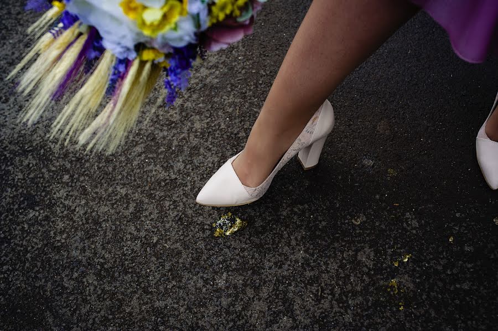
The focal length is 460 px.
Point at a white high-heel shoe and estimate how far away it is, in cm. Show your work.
Location: (302, 145)
Edge pixels: (201, 204), (333, 124)
Apparent size = √((333 − 201)² + (204 − 124)²) = 154 px
Physical size ≈ 24.6 cm
Distance from the camera = focal length × physical size ÷ apparent size = 460 × 24.6 ÷ 154 = 73.5 cm
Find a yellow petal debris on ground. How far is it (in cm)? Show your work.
Location: (228, 225)
Edge pixels: (214, 229), (247, 222)
Apparent size = √((247 − 214)² + (229 − 222)²) = 34 px
Physical size ≈ 5.6 cm
Distance from the camera = focal length × physical size ÷ apparent size = 460 × 5.6 ÷ 34 = 75.8 cm
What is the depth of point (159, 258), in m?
0.748
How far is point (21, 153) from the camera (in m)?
0.857
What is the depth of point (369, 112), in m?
0.859
